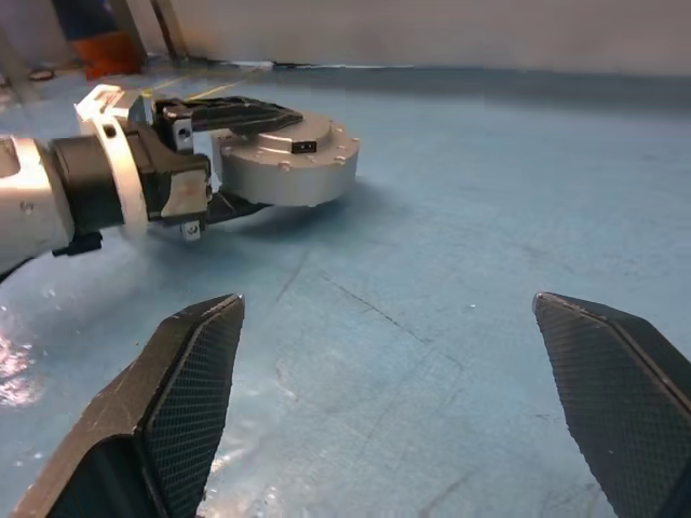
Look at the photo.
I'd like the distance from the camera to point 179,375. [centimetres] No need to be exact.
That's 7 centimetres.
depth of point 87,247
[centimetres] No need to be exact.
24 centimetres.
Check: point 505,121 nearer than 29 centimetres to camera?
no
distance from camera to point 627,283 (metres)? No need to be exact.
Roughly 0.22 metres from the viewpoint.
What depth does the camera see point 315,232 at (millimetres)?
299 millimetres from the camera.
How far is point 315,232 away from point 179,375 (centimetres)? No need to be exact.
Around 23 centimetres, point to point.
